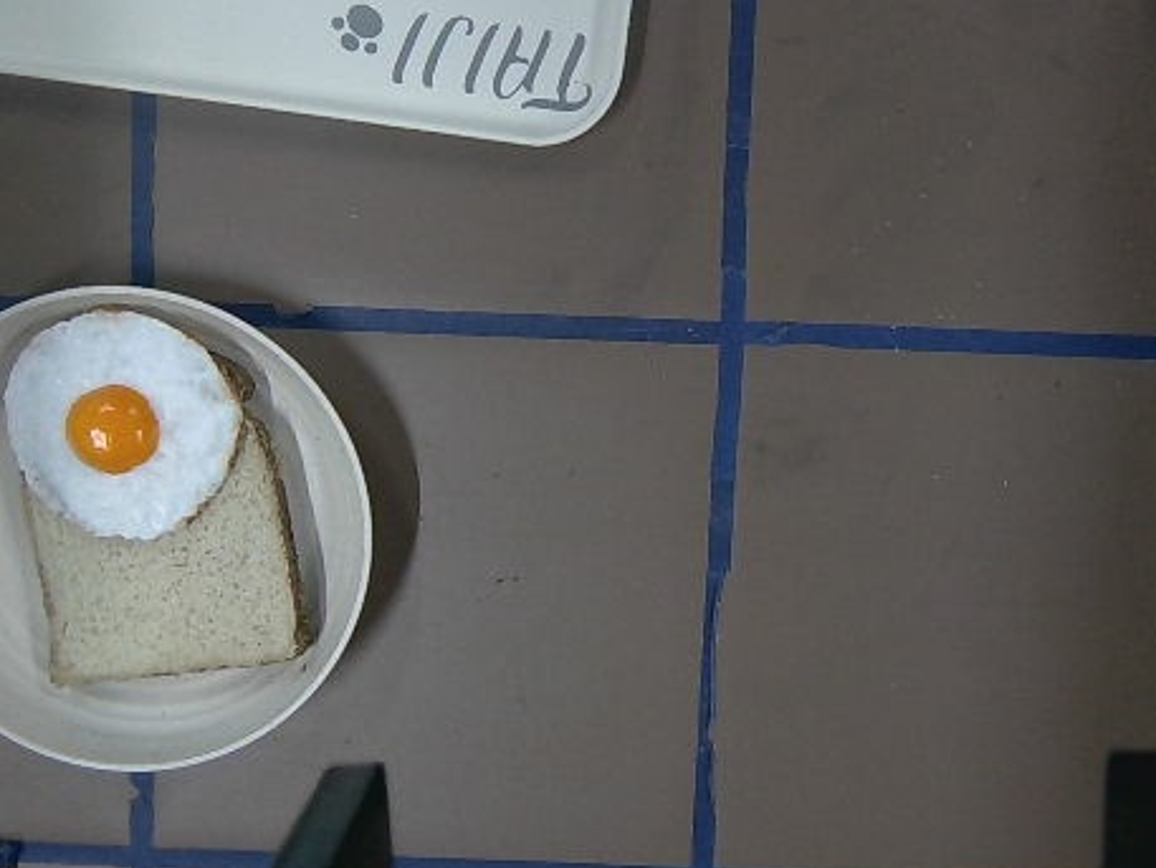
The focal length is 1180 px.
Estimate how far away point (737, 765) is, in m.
0.51
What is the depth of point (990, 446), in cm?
49.5
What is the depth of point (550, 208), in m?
0.49
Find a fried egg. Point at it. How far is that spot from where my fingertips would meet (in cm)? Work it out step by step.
Where the fingertips would meet: pixel (739, 783), depth ≈ 16.0 cm
Fried egg: pixel (122, 408), depth ≈ 46.4 cm
Forward = object depth - fingertip depth = 46.4 - 16.0 = 30.4 cm
Right of the fingertips ≈ -22.1 cm
Down from the fingertips ≈ -3.8 cm
Total distance = √(forward² + right² + down²) = √(30.4² + (-22.1)² + (-3.8)²) = 37.8 cm
